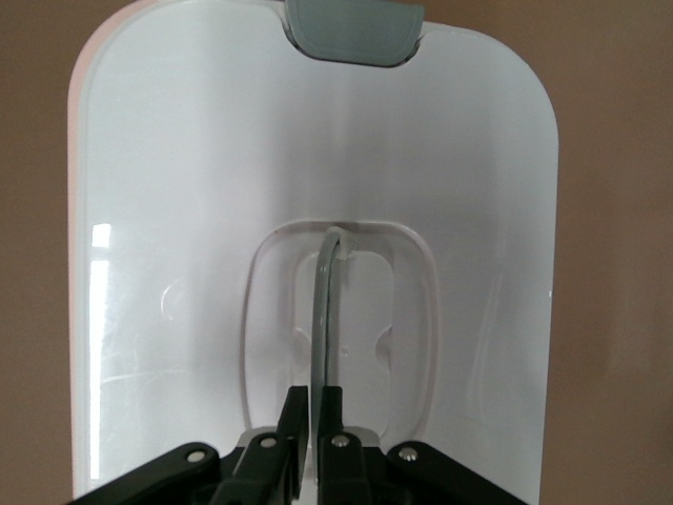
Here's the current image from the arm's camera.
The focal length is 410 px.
1. Along the viewing direction, how far away is the spot at pixel x=310, y=120 (inches)?
Measured from the camera, the spot at pixel x=310, y=120 is 8.2 in away.
2. Along the viewing direction, how far away is the spot at pixel x=524, y=473 (inches)?
Measured from the camera, the spot at pixel x=524, y=473 is 9.0 in away.
3. Along the viewing direction, how far away is the spot at pixel x=157, y=357 (inches)?
Measured from the camera, the spot at pixel x=157, y=357 is 7.7 in away.
4. Along the viewing direction, how far away is the spot at pixel x=363, y=109 (inches)?
Measured from the camera, the spot at pixel x=363, y=109 is 8.4 in away.
